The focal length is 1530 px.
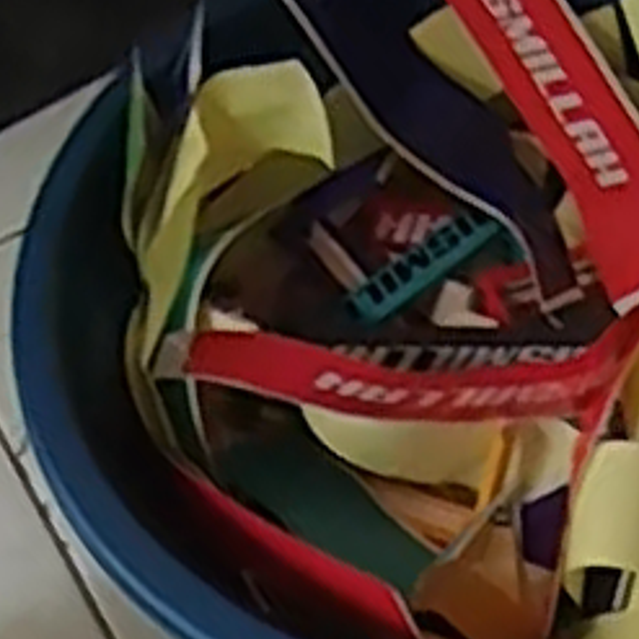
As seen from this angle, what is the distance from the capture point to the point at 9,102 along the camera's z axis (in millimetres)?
749

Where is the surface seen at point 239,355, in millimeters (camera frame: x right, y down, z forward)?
(-25, 12, 490)

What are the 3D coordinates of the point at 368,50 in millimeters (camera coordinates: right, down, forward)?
(19, -102, 594)

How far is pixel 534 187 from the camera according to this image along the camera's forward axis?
24.05 inches

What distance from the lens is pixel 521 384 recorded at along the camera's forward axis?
1.664 feet

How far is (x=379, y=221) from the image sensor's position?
1.963 feet

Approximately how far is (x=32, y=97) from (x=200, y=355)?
0.999 ft

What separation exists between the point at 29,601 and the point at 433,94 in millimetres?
248

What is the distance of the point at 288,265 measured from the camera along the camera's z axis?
22.57 inches

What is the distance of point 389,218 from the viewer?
601 mm

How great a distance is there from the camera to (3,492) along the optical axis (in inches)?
24.62

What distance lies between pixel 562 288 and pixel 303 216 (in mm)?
100

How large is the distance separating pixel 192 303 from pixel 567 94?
0.559ft

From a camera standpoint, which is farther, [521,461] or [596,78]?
[596,78]

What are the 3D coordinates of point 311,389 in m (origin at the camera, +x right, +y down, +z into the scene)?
(-0.002, 0.023, 0.500)

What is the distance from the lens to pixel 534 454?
1.768 ft

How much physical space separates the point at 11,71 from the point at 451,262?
26.9 centimetres

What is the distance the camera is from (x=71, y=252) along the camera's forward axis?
1.697ft

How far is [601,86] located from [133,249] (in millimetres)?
196
